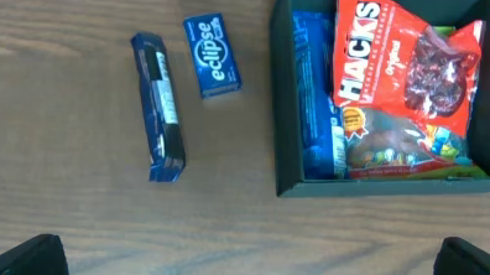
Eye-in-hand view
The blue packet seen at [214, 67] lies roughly 292 mm from the fingertips.
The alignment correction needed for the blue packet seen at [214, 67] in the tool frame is 30 mm left and 53 mm down.
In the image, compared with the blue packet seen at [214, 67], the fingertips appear lower.
